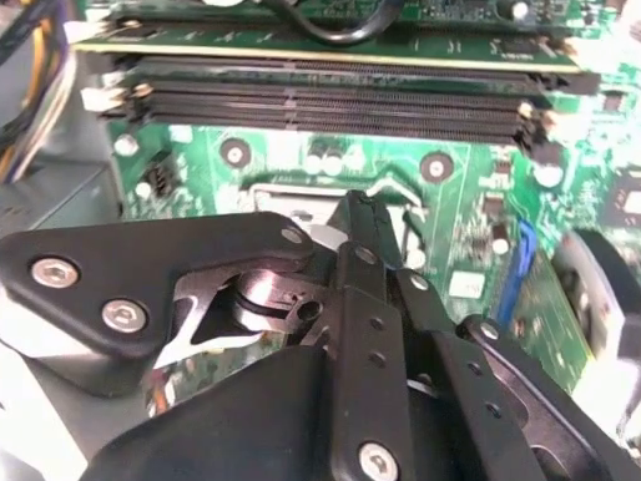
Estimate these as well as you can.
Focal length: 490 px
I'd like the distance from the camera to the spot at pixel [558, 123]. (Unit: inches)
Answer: 5.8 in from the camera.
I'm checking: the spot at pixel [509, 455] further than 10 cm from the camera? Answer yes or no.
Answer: no
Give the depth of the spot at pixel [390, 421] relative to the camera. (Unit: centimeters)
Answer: Somewhere near 7.0 cm.
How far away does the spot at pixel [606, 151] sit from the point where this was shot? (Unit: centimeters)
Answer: Roughly 16.7 cm.
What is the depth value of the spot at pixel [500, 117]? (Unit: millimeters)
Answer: Maybe 161 mm.
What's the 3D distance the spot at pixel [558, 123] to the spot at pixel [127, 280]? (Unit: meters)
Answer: Around 0.130 m.
